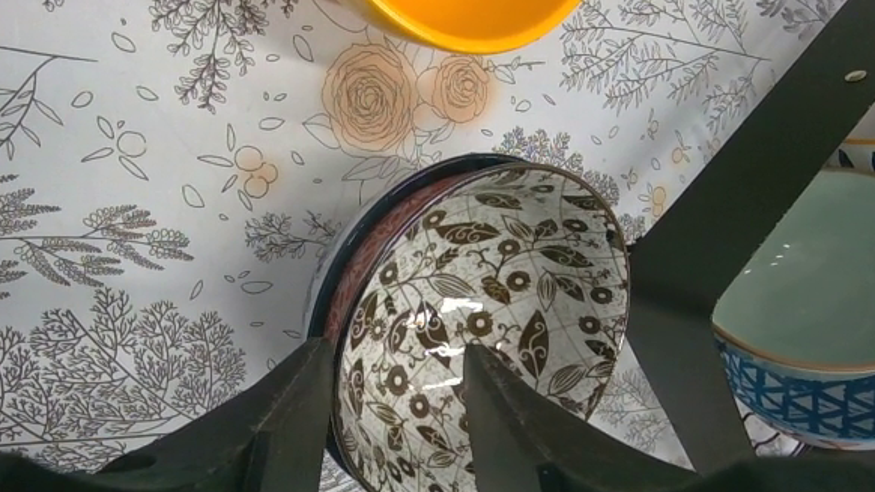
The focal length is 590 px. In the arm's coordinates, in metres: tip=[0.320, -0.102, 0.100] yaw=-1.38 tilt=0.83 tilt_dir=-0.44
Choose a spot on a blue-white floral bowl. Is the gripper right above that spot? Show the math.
Blue-white floral bowl: at (806, 318)
Where the gripper would land: (278, 287)
Gap right in the image ≈ 0.252 m
Gap up in the image ≈ -0.034 m
Image right, in the arm's axes = (cos(yaw), sin(yaw)) = (cos(-1.38), sin(-1.38)) = (0.190, -0.982)
Image up, in the arm's axes = (-sin(yaw), cos(yaw)) = (0.982, 0.190)
Move = gap right × image right + gap up × image up = 0.252 × (0.190, -0.982) + (-0.034) × (0.982, 0.190) = (0.014, -0.254) m
New position = tip + move = (0.320, -0.102) + (0.014, -0.254) = (0.334, -0.356) m
Distance to move = √(0.014² + (-0.254)²) = 0.254 m
Lined up (within 0.02 m)? 0.254 ≥ 0.02, so no
